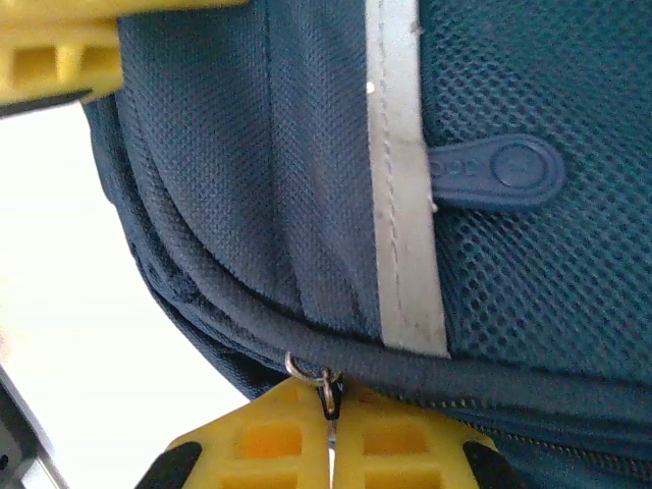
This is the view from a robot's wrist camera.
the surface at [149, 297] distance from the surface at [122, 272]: 0.02 metres
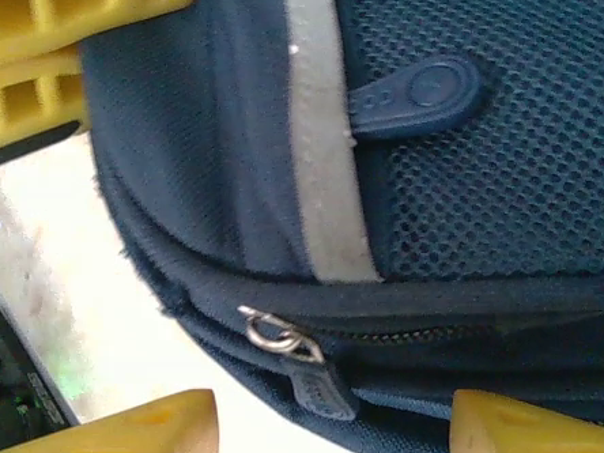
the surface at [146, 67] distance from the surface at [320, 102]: 0.04 metres
